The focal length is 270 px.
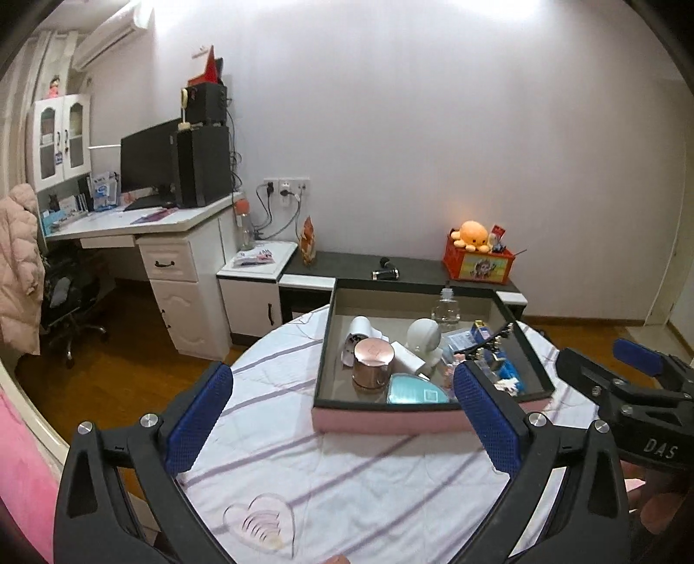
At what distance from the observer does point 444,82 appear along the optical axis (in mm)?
949

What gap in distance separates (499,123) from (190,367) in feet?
6.648

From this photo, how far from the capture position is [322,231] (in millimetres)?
1390

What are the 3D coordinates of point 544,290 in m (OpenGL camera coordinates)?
(1.373, -0.031, -1.417)

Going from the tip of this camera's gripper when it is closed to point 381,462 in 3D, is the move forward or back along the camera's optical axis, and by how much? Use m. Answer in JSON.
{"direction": "forward", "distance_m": 0.093}

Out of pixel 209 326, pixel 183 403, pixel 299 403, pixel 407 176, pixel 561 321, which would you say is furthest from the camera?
pixel 561 321

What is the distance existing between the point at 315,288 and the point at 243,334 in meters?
0.493

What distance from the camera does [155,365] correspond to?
1.143 m

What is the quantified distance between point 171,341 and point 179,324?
1.029 feet

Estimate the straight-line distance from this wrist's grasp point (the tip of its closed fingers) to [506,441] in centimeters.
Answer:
8.8

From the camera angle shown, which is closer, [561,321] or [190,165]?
[190,165]

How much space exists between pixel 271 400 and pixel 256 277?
0.888 meters

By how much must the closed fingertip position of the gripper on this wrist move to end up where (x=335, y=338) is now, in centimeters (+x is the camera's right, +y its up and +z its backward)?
(-0.7, -4.1, -25.2)

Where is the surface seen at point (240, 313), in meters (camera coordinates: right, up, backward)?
(-0.485, -0.132, -1.230)

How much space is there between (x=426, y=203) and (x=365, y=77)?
0.714 m

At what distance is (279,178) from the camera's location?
1.272 m

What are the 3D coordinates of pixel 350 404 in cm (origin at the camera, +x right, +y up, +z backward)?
(0.9, -11.0, -23.1)

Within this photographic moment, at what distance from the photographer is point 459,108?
39.52 inches

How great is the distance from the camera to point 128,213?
107.2cm

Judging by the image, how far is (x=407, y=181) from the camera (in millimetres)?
1228

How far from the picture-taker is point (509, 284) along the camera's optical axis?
1.201m

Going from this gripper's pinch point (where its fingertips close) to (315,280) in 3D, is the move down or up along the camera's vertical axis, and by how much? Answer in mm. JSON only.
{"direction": "up", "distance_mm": 58}

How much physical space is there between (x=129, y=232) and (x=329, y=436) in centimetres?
117.2

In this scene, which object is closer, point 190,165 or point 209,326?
point 190,165

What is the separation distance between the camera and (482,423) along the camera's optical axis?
0.079m

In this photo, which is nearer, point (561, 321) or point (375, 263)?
point (375, 263)

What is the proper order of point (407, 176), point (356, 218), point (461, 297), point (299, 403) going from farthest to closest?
point (356, 218)
point (407, 176)
point (461, 297)
point (299, 403)
